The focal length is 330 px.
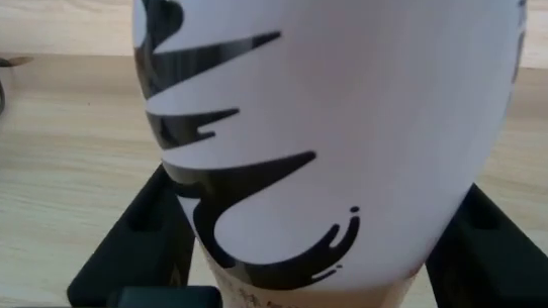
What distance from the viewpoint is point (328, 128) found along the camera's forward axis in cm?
5.3

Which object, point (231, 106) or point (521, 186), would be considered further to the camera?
point (521, 186)

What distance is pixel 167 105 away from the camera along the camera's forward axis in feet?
0.190

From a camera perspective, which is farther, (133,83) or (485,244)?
(133,83)

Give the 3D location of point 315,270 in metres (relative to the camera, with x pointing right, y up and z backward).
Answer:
(0.009, -0.024, -0.071)

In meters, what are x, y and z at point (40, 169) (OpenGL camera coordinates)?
(-0.208, -0.013, -0.298)

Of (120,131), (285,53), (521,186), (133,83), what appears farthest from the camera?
(133,83)

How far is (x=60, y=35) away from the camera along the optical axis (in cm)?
53.5

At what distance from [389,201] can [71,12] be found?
0.599 metres

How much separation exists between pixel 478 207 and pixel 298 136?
0.063 meters

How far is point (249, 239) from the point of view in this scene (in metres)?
0.068

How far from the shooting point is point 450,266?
0.081 m

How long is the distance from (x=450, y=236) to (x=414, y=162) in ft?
0.122

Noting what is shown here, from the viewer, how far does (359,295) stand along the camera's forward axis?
78mm

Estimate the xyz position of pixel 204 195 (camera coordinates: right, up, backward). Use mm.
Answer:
(-14, -8, -65)

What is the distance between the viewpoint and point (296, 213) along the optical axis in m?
0.062

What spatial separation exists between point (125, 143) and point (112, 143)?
0.014 m

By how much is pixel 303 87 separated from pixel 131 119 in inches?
13.89

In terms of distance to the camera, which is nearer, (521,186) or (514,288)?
(514,288)

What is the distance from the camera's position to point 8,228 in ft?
0.793

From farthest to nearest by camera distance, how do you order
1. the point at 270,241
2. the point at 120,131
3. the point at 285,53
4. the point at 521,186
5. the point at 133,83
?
the point at 133,83, the point at 120,131, the point at 521,186, the point at 270,241, the point at 285,53

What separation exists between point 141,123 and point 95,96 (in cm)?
11.3

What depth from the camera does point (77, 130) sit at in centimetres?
35.0
